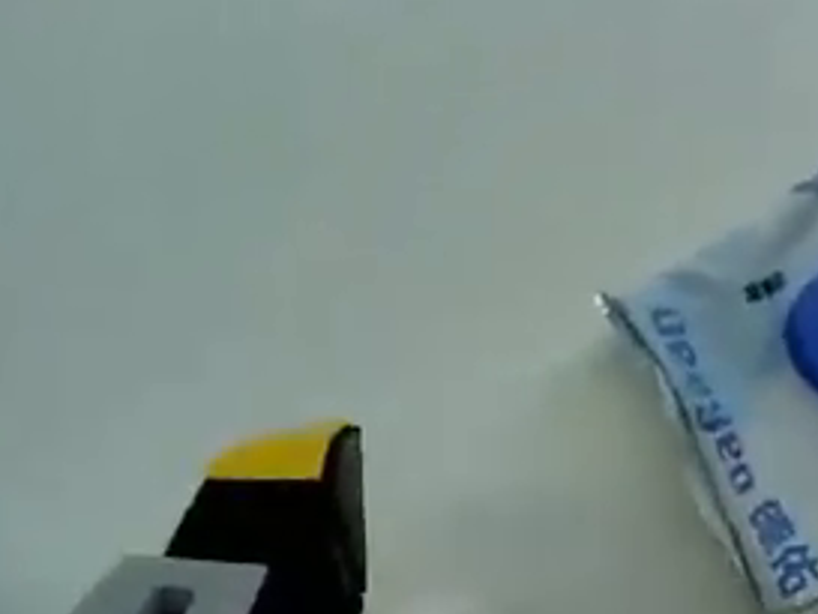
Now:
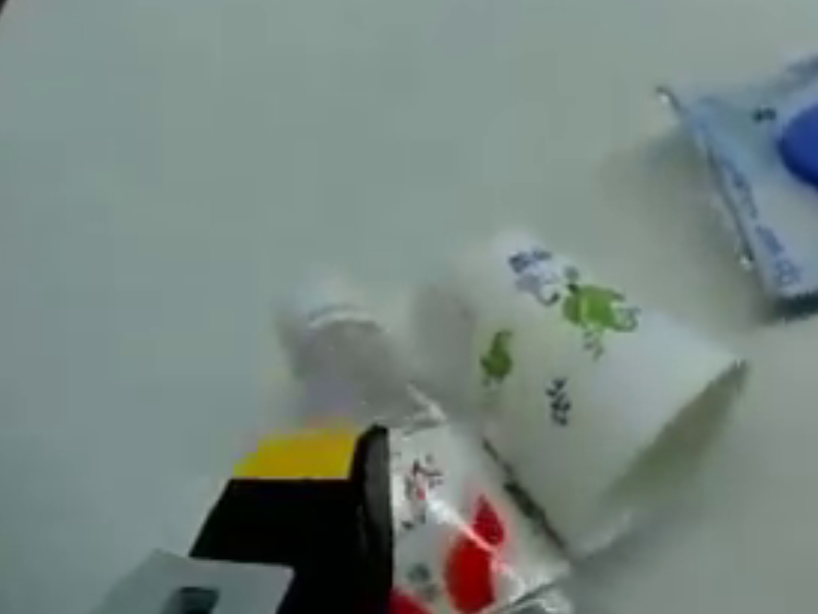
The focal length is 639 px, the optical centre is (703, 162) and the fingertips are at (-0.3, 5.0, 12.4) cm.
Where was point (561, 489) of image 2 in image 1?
out of view
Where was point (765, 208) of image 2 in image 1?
[765, 463]
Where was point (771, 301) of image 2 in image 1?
[773, 613]
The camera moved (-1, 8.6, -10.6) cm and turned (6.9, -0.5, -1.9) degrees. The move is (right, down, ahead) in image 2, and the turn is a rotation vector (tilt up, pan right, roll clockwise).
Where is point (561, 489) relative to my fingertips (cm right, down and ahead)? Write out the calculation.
Same point in image 1: out of view, so can't triangulate
Depth ~ 13.8 cm
Right of the camera ~ -3.5 cm
Down from the camera ~ 8.0 cm
Offset = (right, down, depth) - fingertips = (-3.5, 8.0, 13.8) - (-0.3, 5.0, 12.4) = (-3.2, 3.0, 1.4) cm
Between the fingers? no
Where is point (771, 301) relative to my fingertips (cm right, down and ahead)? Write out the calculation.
Same point in image 1: (773, 613)
Lens distortion: too large to triangulate
Depth ~ 24.1 cm
Right of the camera = (x - centre x) * depth / focal length = (771 - 703) * 24.1 / 639 = 2.6 cm
Down from the camera = (y - centre y) * depth / focal length = (301 - 162) * 24.1 / 639 = 5.2 cm
Offset = (right, down, depth) - fingertips = (2.6, 5.2, 24.1) - (-0.3, 5.0, 12.4) = (2.9, 0.2, 11.7) cm
Between the fingers? no
